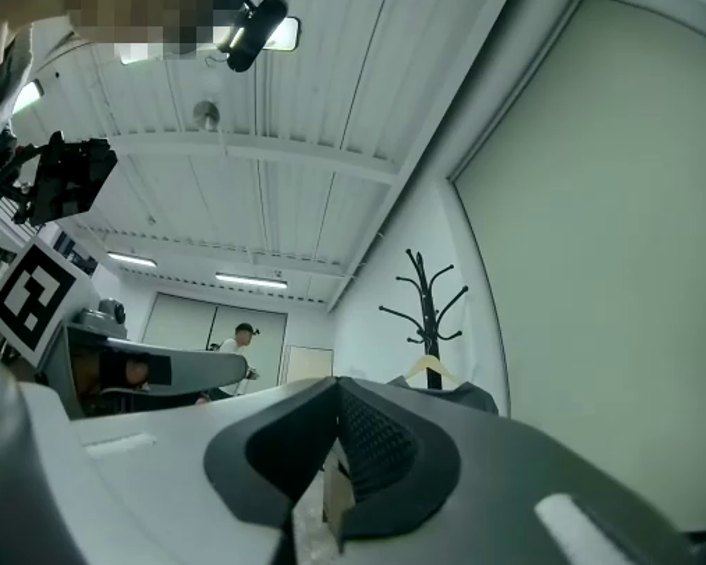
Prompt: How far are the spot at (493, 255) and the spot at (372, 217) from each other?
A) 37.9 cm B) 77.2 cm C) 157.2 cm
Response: C) 157.2 cm

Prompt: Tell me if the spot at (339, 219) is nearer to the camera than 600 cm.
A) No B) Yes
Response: B) Yes

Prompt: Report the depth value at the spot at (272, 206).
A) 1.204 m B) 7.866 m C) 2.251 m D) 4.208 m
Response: C) 2.251 m

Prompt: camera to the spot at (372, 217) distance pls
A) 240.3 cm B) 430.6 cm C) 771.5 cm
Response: A) 240.3 cm

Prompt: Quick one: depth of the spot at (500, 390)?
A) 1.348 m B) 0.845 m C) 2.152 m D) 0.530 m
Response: B) 0.845 m

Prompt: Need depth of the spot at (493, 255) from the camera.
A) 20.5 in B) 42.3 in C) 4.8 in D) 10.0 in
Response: B) 42.3 in

